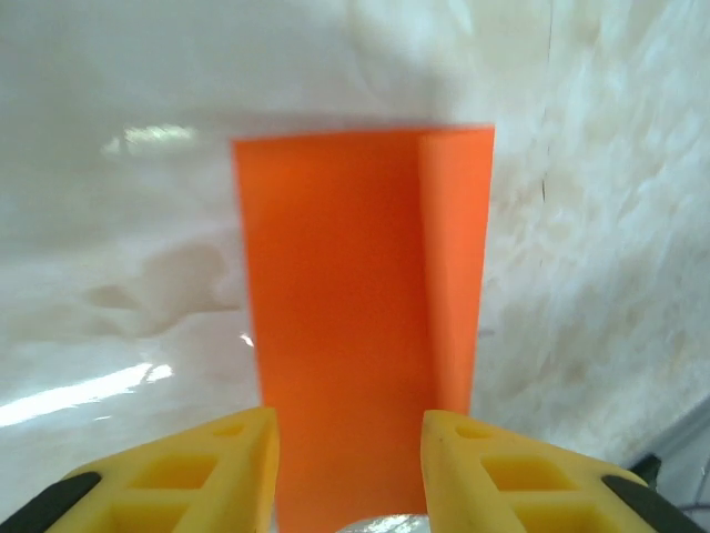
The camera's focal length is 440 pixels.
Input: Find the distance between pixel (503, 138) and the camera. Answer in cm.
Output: Depth: 19.3cm.
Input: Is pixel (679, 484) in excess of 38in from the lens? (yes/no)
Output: No
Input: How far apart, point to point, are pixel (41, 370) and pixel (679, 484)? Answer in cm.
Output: Best guess: 71.0cm.
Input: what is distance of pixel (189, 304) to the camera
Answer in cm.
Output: It's 14.1cm away.
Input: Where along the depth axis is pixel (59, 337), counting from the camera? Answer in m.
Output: Looks like 0.124m.
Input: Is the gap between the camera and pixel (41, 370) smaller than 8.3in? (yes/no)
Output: Yes
